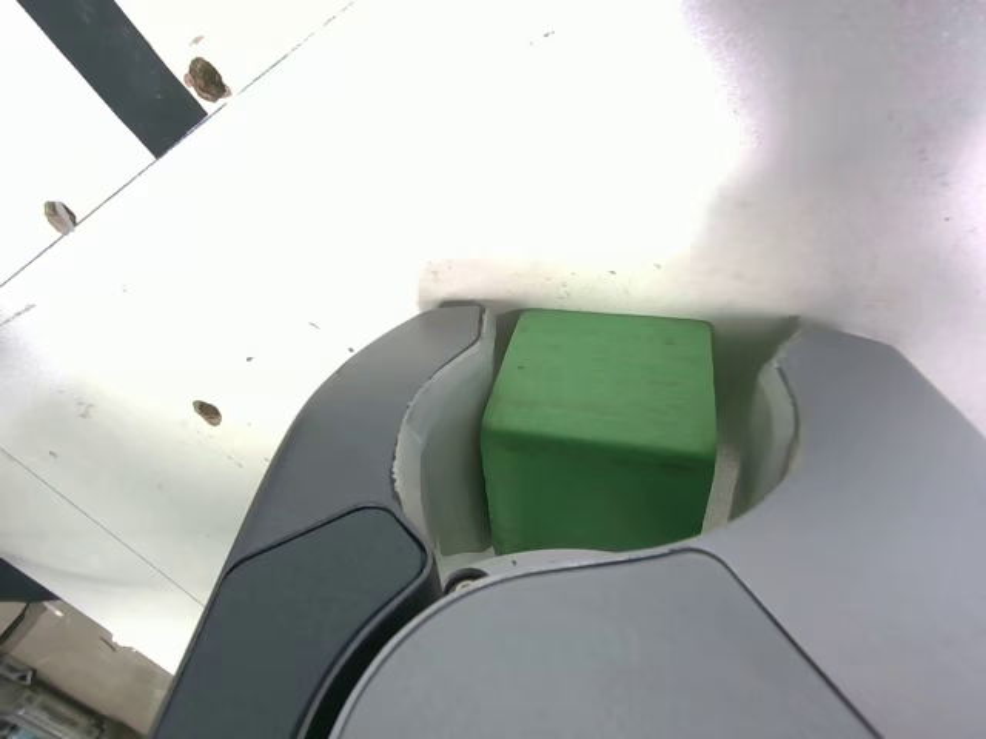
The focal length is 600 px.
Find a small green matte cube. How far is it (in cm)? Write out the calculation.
Position in the image: (596, 431)
Opposite edges: (481, 433), (715, 427)
Span in the image = √((715 − 481)² + (433 − 427)²) = 234 px
True span ≈ 4.0 cm
Distance = focal length × true span / span in the image = 600 × 4.0 / 234 = 10.3 cm
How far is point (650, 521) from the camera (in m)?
0.11
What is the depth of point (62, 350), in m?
0.19
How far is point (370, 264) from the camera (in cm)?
13.7
